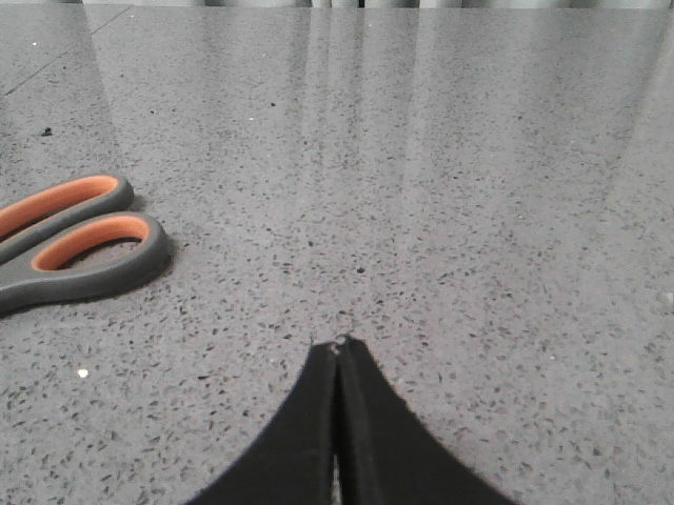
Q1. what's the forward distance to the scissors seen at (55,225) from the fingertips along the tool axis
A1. ~10.6 cm

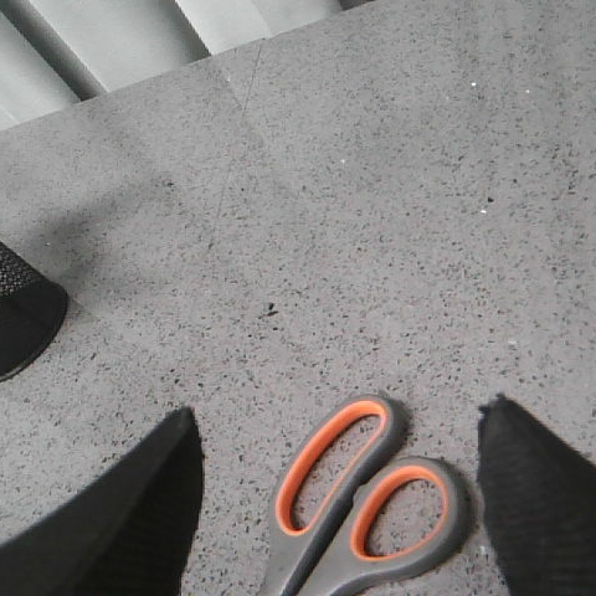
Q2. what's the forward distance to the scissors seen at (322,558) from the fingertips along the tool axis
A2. ~8.7 cm

